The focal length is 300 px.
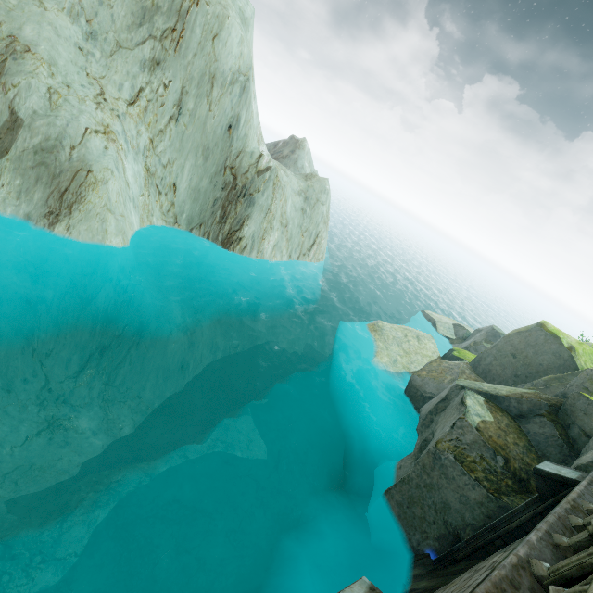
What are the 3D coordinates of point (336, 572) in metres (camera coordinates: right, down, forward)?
(1.26, 8.59, 9.23)

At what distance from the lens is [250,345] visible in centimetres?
2338

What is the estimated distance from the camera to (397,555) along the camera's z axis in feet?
30.7

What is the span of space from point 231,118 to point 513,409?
20.8 m

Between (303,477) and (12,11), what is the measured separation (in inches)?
942

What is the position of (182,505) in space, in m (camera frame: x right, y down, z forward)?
(-4.05, 7.45, 10.57)

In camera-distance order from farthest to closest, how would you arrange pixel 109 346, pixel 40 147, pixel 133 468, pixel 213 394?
pixel 213 394 → pixel 109 346 → pixel 40 147 → pixel 133 468

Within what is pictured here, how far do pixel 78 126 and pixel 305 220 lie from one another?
15.8 meters

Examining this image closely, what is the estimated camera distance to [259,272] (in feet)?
74.1

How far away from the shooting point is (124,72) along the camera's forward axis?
15305 millimetres

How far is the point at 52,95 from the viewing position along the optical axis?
12883 millimetres

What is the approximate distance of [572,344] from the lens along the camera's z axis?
50.3 ft

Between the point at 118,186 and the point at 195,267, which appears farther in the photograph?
the point at 195,267

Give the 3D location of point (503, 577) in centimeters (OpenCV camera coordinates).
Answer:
(220, 299, 316)

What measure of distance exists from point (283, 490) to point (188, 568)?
4.49 metres

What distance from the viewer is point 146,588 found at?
852 centimetres

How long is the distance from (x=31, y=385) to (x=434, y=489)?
1725 centimetres

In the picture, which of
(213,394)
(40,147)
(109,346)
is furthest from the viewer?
(213,394)

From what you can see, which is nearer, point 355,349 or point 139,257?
point 139,257

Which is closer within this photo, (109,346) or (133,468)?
(133,468)

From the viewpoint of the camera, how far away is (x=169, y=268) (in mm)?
18734

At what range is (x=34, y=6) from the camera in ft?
42.7

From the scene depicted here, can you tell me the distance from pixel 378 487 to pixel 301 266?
722 inches
